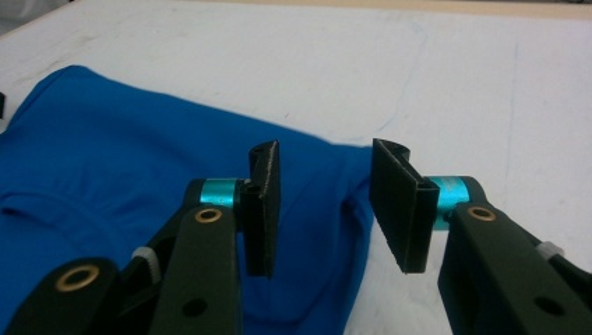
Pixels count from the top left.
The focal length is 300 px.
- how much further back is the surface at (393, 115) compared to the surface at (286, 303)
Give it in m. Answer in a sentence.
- From the viewpoint, the surface at (393, 115) is farther than the surface at (286, 303) by approximately 0.080 m.
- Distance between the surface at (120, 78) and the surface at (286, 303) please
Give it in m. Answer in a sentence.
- The surface at (120, 78) and the surface at (286, 303) are 0.298 m apart.
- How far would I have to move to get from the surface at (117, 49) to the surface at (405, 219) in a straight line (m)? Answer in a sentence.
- The actual distance between the surface at (117, 49) and the surface at (405, 219) is close to 0.411 m.
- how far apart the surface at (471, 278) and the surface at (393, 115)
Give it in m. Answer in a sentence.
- The distance of the surface at (471, 278) from the surface at (393, 115) is about 0.168 m.
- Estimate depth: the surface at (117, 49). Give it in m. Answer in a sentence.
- The surface at (117, 49) is at a depth of 0.369 m.
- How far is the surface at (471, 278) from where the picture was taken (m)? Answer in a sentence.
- The image puts the surface at (471, 278) at a depth of 0.060 m.
